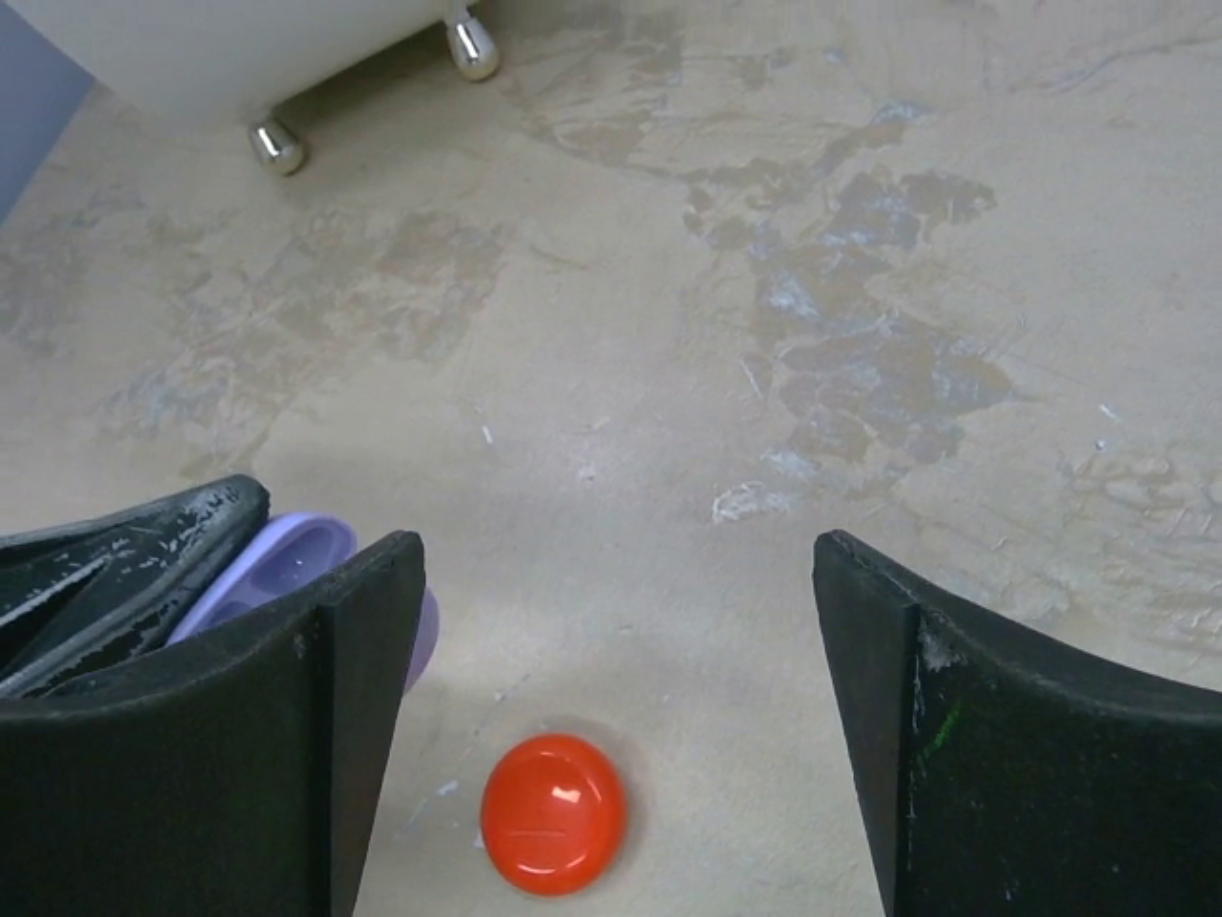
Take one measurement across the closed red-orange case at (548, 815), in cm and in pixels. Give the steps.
Actual size ≈ 4.8 cm
Edges: (482, 815), (625, 815)
Size in the image = 625 − 482 = 143 px
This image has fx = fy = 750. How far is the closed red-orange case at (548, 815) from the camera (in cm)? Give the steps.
Depth = focal length × actual size ÷ size in the image = 750 × 4.8 ÷ 143 = 25.2 cm
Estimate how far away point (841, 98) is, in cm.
33.7
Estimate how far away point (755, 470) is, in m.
0.283
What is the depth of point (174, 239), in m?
0.439
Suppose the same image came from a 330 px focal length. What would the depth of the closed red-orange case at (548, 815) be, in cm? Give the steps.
Depth = focal length × actual size ÷ size in the image = 330 × 4.8 ÷ 143 = 11.1 cm
